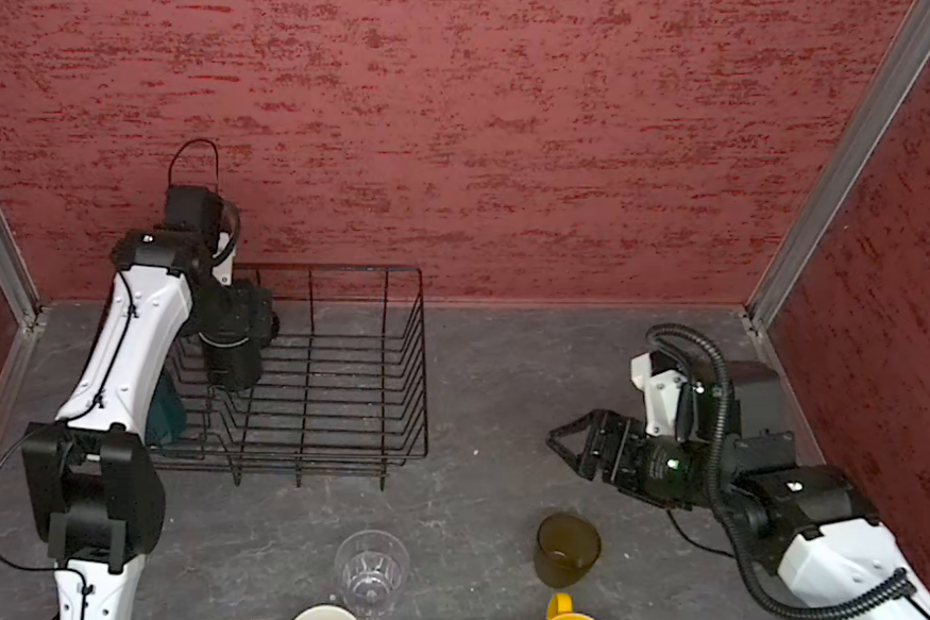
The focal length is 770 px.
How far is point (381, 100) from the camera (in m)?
0.989
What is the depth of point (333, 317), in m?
1.230
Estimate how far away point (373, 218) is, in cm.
113.4
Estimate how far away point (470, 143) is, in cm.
103.6
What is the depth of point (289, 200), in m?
1.116
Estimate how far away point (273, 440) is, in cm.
107.2
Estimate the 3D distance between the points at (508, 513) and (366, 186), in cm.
49.3
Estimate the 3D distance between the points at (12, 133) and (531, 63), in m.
0.690
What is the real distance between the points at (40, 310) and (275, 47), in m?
0.602
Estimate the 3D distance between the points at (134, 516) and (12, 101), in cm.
65.4
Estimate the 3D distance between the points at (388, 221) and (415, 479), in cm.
38.3
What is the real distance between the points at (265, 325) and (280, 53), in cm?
33.4
